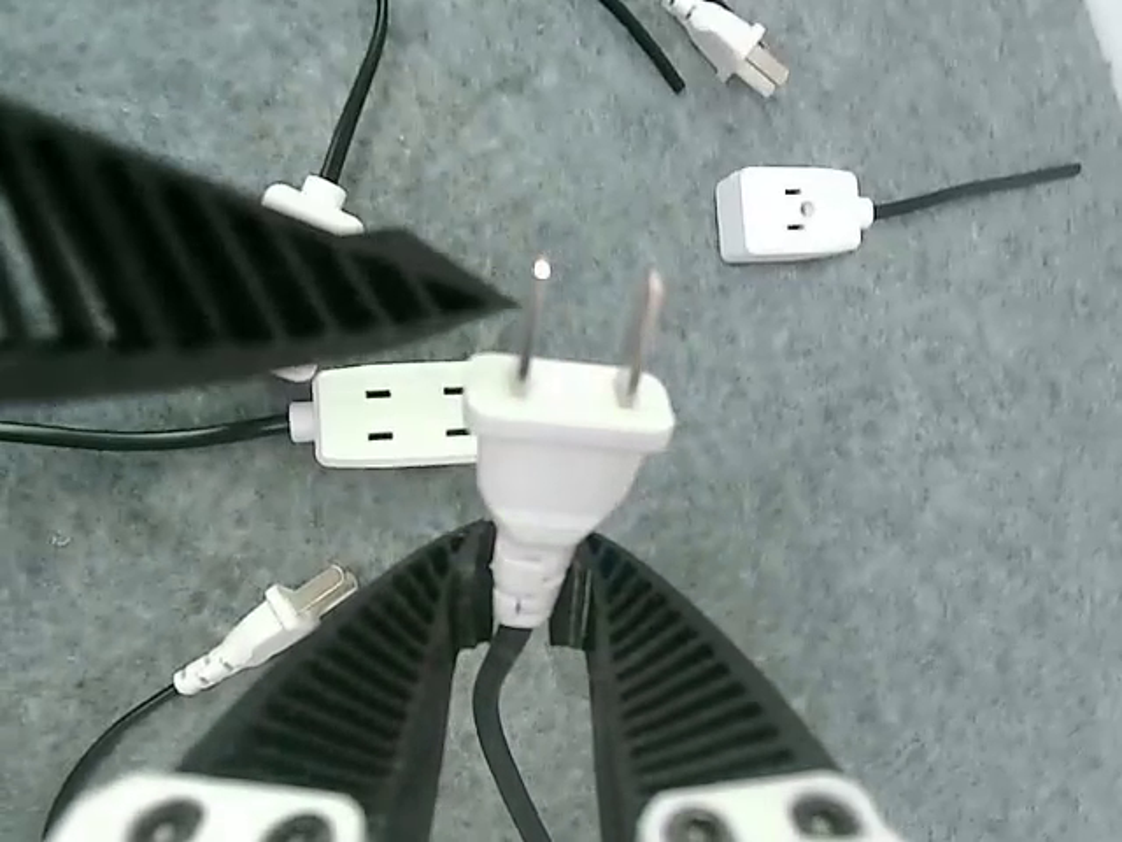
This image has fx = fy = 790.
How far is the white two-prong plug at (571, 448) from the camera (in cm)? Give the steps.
Real span ~ 2.1 cm
Edges: (479, 458), (668, 439)
Span in pixels = sqrt((668 - 479)**2 + (458 - 439)**2) = 190 px
Distance from the camera = focal length * real span / span in pixels = 790 * 2.1 / 190 = 8.7 cm
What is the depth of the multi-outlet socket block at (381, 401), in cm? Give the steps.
Real span ~ 2.9 cm
Edges: (380, 365), (385, 468)
Span in pixels = sqrt((385 - 380)**2 + (468 - 365)**2) = 103 px
Distance from the camera = focal length * real span / span in pixels = 790 * 2.9 / 103 = 22.2 cm
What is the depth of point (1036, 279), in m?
0.339
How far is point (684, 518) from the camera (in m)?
0.278
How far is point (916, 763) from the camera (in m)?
0.315
